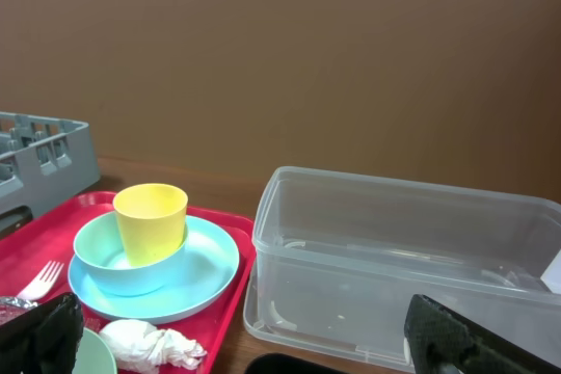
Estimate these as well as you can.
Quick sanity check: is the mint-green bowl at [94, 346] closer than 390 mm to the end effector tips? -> Yep
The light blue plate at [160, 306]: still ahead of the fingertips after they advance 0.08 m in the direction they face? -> Yep
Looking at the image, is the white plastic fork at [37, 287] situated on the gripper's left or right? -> left
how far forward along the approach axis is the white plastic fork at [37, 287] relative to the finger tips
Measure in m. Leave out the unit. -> 0.197
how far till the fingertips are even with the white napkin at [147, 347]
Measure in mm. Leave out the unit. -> 115
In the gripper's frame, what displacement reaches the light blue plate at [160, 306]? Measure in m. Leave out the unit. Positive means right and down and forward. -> -0.084, 0.177, 0.181
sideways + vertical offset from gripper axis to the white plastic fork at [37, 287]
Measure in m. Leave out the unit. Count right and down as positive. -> -0.214, 0.168
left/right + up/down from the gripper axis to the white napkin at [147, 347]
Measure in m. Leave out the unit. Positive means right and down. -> -0.077, 0.154
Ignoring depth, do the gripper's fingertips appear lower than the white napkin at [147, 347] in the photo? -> Nope
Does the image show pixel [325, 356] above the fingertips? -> Nope
